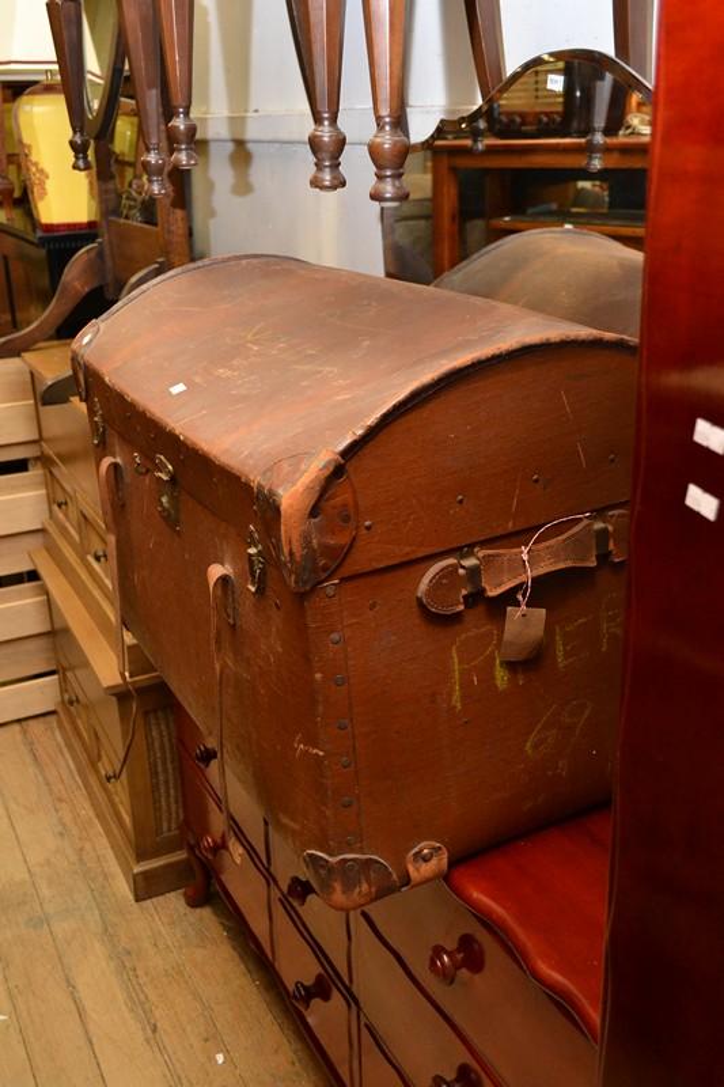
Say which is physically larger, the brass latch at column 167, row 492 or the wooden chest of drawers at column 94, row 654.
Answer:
The wooden chest of drawers.
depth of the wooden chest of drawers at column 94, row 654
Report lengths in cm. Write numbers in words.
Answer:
Two hundred eighty-nine centimetres.
